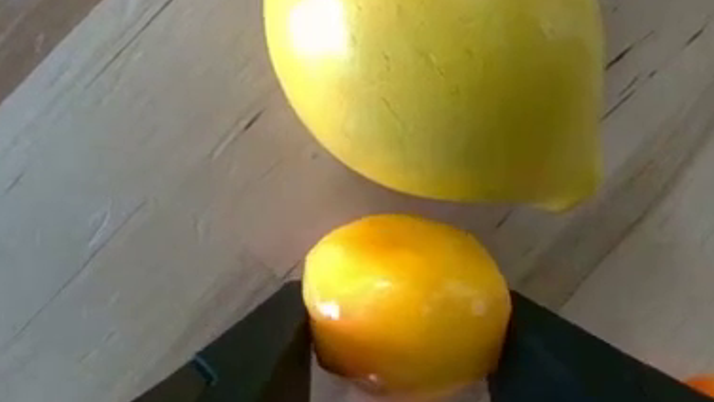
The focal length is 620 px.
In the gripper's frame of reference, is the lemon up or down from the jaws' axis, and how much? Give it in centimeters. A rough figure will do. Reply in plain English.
According to the wrist camera, the lemon sits relative to the claw's center line at 5 cm up.

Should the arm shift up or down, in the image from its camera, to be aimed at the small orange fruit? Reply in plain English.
To be aimed dead at the small orange fruit, I should move in my camera view up.

